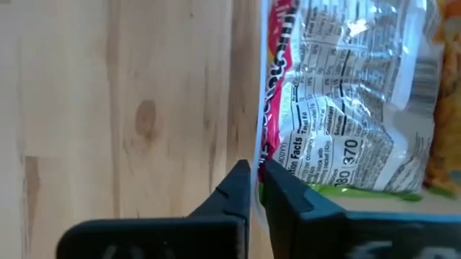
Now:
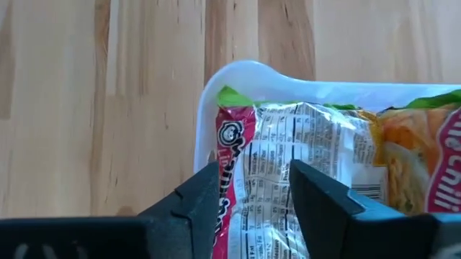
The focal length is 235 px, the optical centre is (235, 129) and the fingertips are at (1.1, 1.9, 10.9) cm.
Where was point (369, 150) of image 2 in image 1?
[434, 21]
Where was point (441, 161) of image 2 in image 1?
out of view
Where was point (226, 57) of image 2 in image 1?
out of view
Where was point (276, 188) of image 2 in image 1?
[334, 54]
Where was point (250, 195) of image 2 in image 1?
[302, 63]
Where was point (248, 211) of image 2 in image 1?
[298, 81]
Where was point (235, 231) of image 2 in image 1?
[286, 101]
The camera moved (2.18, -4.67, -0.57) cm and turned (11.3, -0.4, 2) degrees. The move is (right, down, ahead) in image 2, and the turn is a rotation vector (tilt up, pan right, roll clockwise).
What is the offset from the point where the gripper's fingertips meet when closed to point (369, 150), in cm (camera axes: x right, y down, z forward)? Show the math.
Match in image 1: (434, 21)
Lens distortion: small
With the camera's turn undone = (434, 21) rotated by (-11.3, 0.4, -2) degrees = (420, 66)
Parallax in y = 66 - 150 = -84 px
Pixels from centre = 66 - 129 = -63 px
Depth = (focal length * move down - pixels from centre * move ahead) / parallax = (235 * (-4.67) - (-63) * (-0.57)) / (-84) = (-1097.45 - 35.91) / (-84) = -1133.36 / (-84) = 13.5 cm
Right of the camera = (x - centre x) * depth / focal length = (369 - 235) * 13.5 / 235 = 7.7 cm
Down from the camera = (y - centre y) * depth / focal length = (150 - 129) * 13.5 / 235 = 1.2 cm
Offset = (right, down, depth) - fingertips = (7.7, 1.2, 13.5) - (1.1, 1.9, 10.9) = (6.6, -0.7, 2.6) cm
Would closing now pinch that exact spot? no
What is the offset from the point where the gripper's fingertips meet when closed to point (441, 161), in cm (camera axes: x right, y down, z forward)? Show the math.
Match in image 1: out of view, so can't triangulate
Estimated depth: about 10.5 cm
Right of the camera = (x - centre x) * depth / focal length = (441 - 235) * 10.5 / 235 = 9.2 cm
Down from the camera = (y - centre y) * depth / focal length = (161 - 129) * 10.5 / 235 = 1.4 cm
Offset = (right, down, depth) - fingertips = (9.2, 1.4, 10.5) - (1.1, 1.9, 10.9) = (8.1, -0.5, -0.4) cm
Would closing now pinch that exact spot? no
